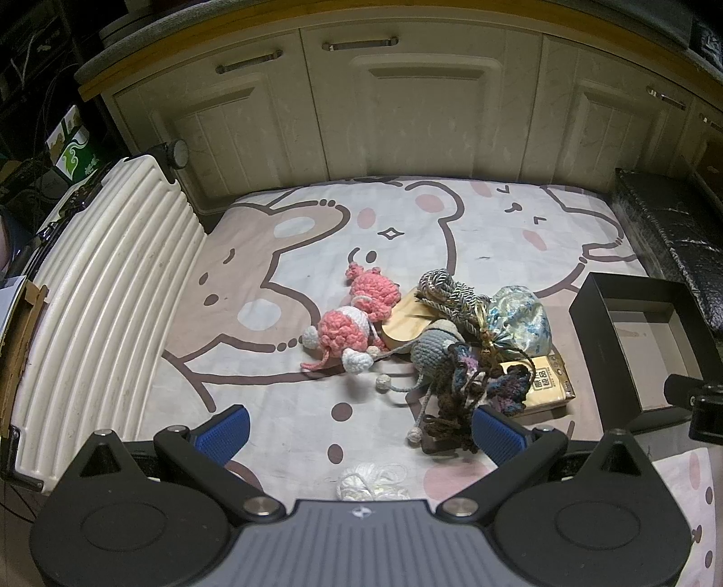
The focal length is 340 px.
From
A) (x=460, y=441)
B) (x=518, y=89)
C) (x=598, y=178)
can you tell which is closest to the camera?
(x=460, y=441)

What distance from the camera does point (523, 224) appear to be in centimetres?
47.0

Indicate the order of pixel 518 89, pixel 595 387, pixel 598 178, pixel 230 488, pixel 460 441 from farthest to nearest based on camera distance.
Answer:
pixel 598 178, pixel 518 89, pixel 595 387, pixel 460 441, pixel 230 488

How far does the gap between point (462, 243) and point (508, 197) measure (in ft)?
0.508

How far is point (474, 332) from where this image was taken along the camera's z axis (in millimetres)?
341

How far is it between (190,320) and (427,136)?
1.537 ft

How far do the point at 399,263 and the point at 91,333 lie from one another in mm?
400

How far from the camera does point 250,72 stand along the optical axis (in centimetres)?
38.0

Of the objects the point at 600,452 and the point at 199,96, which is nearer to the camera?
the point at 600,452

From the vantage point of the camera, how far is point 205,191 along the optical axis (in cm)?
57.8

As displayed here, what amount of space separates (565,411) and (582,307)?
0.422 feet

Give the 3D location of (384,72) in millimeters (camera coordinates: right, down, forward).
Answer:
(34, -379, 388)

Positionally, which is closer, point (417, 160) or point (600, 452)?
point (600, 452)

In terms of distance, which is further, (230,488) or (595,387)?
(595,387)

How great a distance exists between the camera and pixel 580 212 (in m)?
0.479

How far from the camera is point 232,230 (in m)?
0.531

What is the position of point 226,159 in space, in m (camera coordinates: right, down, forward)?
(-0.244, -0.310, 0.520)

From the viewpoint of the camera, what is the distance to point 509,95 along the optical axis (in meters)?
0.394

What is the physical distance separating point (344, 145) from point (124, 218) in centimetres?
36.5

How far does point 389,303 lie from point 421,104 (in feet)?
1.095

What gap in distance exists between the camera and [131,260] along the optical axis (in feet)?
1.196

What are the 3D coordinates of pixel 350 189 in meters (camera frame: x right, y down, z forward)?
(-0.018, -0.239, 0.539)

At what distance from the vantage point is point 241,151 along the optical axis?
51.0 cm
